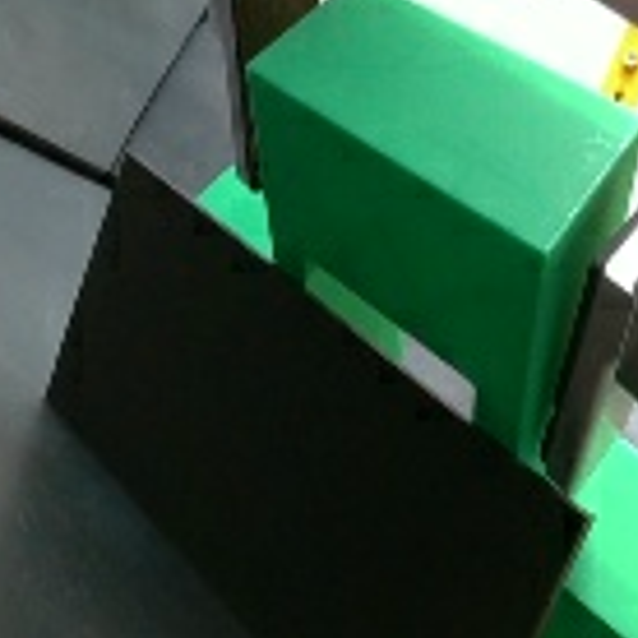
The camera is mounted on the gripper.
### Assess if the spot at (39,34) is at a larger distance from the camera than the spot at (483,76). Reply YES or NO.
YES.

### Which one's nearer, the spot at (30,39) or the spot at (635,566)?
The spot at (635,566).

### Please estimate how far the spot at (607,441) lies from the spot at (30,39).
43.5 centimeters.

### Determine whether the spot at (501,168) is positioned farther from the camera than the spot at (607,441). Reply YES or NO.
NO.

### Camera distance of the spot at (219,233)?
15.5 centimeters.

